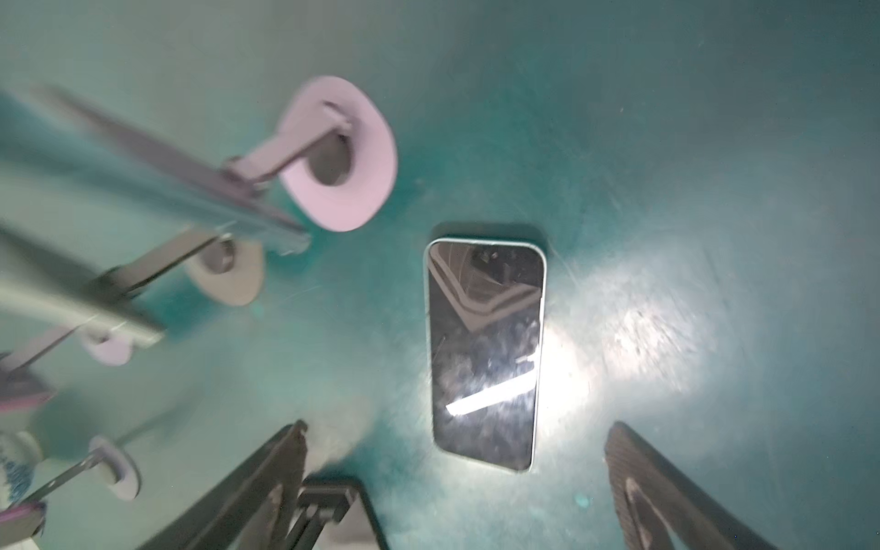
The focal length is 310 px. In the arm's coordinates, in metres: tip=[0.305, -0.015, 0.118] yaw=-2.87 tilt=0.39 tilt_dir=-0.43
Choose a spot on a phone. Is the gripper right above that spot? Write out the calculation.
Phone: pixel (484, 277)
Going straight down, the gripper lands at: (503, 319)
Gap right in the picture ~ -0.012 m
Gap up in the picture ~ 0.024 m
Picture right, in the arm's axes = (cos(yaw), sin(yaw)) = (cos(-2.87), sin(-2.87)) = (-0.963, -0.268)
Picture up, in the arm's axes = (-sin(yaw), cos(yaw)) = (0.268, -0.963)
Move = gap right * picture right + gap up * picture up = -0.012 * (-0.963, -0.268) + 0.024 * (0.268, -0.963) = (0.018, -0.020) m
New position = tip + move = (0.305, -0.015) + (0.018, -0.020) = (0.323, -0.035) m
Length of the move = sqrt(0.018**2 + (-0.020)**2) = 0.027 m
Lined up (within 0.02 m)? 0.027 >= 0.02, so no
